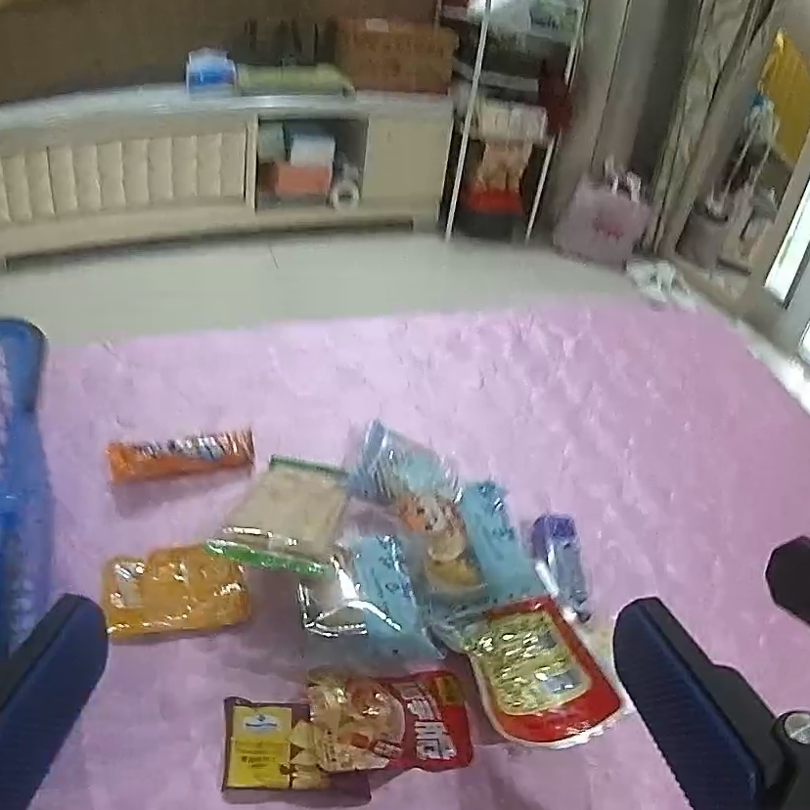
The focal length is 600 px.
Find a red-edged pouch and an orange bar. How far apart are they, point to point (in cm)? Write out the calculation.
Red-edged pouch: pixel (534, 672), depth: about 31.0 cm
Orange bar: pixel (179, 454), depth: about 40.7 cm
Difference across the image: about 25.4 cm
Depth difference = 40.7 - 31.0 = 9.7 cm
Straight-line distance = sqrt(difference across the image^2 + depth difference^2) = sqrt(25.4^2 + 9.7^2) = 27.2 cm
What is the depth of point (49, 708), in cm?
8.5
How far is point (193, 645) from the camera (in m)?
0.329
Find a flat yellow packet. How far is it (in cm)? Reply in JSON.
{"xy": [174, 591], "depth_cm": 35.1}
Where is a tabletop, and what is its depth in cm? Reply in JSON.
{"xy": [642, 432], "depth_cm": 51.8}
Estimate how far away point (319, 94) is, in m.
1.479
